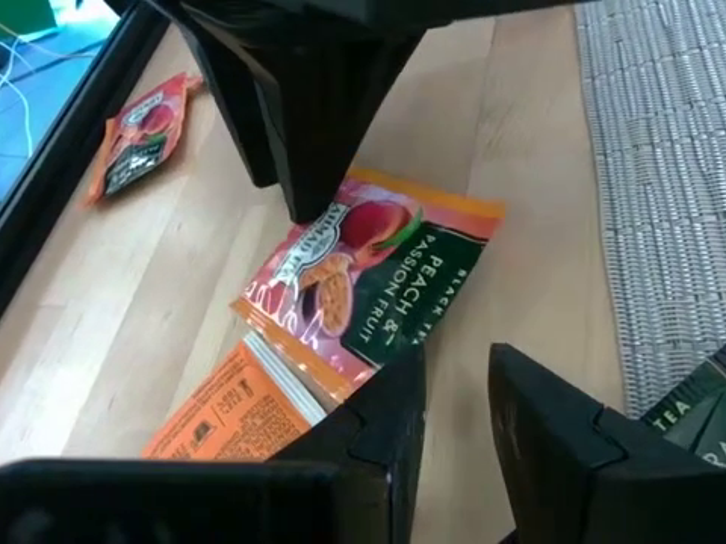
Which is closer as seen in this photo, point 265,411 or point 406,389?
point 406,389

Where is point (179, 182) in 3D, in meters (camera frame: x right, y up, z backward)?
(-0.085, 0.042, -0.239)

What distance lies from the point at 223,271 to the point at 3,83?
428.1 cm

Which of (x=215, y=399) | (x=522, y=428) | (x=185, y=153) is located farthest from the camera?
(x=185, y=153)

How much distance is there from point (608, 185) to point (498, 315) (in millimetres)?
45

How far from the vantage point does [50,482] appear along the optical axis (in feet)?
0.125

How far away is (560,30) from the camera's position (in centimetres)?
15.7

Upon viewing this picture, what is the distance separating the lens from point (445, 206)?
0.142 m

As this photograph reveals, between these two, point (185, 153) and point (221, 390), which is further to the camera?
point (185, 153)

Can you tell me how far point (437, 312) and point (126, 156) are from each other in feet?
0.703

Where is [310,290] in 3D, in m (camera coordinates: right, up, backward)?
(-0.016, -0.006, -0.153)

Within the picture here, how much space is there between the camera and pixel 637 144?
0.403 feet

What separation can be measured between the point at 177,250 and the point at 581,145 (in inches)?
6.35

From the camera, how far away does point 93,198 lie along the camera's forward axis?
0.268 meters

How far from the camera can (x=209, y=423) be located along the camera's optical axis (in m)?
0.151

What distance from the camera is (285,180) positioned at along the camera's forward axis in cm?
15.3

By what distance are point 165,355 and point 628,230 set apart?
6.16 inches

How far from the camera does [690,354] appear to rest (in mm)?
92

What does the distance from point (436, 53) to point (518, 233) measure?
0.303ft

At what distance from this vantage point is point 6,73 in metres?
3.617

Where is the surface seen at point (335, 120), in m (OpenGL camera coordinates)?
(-0.007, 0.042, -0.137)

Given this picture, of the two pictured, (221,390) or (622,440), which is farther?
(221,390)

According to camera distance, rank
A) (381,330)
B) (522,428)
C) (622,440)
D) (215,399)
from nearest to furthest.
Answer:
(622,440) → (522,428) → (381,330) → (215,399)
